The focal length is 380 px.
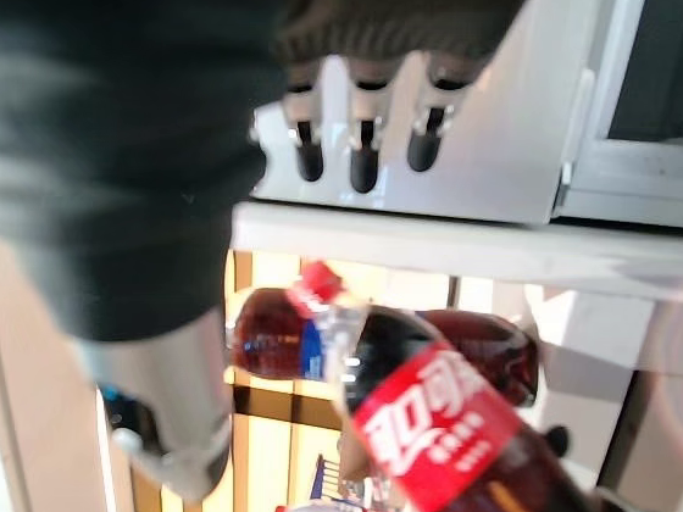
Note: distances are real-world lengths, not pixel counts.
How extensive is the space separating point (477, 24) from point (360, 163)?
112 mm

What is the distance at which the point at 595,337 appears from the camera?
250 millimetres

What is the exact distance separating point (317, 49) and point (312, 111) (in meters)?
0.08

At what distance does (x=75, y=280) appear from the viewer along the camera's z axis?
5.7cm

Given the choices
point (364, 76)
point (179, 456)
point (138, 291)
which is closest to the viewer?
point (138, 291)

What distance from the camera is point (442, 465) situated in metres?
0.13

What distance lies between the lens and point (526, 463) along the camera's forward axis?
13.1 cm

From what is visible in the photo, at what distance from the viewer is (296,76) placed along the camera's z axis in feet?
0.41

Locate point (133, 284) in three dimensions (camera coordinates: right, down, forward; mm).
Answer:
(-34, 5, 61)

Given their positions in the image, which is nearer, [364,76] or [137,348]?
[137,348]

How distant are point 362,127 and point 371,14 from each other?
0.10 m

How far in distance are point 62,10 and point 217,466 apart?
102 mm

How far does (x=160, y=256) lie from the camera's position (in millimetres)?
60

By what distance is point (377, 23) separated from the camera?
0.237 ft

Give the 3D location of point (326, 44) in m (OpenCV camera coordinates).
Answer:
(-0.003, -0.040, 0.075)

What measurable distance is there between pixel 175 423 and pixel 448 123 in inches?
5.37

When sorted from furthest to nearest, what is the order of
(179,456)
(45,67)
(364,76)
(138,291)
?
1. (364,76)
2. (179,456)
3. (138,291)
4. (45,67)

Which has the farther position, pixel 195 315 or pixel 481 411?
pixel 481 411

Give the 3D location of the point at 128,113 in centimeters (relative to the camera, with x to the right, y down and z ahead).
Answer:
(-2.7, -1.8, 4.7)

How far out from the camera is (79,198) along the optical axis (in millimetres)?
50

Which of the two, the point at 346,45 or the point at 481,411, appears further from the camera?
the point at 481,411

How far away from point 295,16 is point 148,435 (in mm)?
88

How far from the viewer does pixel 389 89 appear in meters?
0.14
